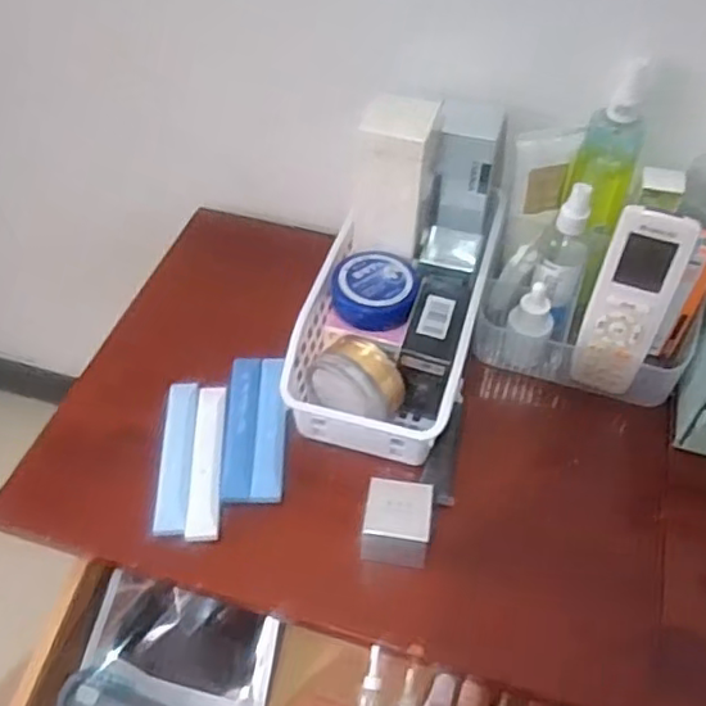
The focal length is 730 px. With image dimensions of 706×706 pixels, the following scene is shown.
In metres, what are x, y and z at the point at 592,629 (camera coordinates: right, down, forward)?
(0.153, 0.177, 0.468)

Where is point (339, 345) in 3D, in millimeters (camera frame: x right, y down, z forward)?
(-10, -5, 543)

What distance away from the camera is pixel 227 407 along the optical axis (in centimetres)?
56.3

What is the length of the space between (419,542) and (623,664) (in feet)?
0.48

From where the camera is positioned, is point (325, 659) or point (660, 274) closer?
point (660, 274)

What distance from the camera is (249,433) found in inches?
21.64

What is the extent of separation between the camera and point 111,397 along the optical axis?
606mm

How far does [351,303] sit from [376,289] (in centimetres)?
2.2

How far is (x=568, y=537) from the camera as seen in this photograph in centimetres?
50.8

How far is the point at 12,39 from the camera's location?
3.897 feet

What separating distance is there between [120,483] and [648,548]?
40.0 centimetres

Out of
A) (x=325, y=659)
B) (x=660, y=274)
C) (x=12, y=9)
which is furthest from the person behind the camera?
(x=12, y=9)

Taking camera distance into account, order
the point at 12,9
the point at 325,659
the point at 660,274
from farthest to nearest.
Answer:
the point at 12,9 > the point at 325,659 > the point at 660,274

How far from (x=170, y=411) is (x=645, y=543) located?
1.170 feet

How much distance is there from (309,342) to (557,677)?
0.28 metres

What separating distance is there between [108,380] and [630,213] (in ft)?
1.40

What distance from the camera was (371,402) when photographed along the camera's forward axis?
20.62 inches

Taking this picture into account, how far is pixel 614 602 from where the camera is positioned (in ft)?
1.57

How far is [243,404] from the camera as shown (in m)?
0.56

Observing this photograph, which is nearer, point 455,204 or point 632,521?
point 632,521

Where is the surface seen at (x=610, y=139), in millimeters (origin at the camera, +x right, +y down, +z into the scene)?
(191, -159, 543)

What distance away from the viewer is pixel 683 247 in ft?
1.61

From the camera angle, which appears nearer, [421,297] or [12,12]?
[421,297]
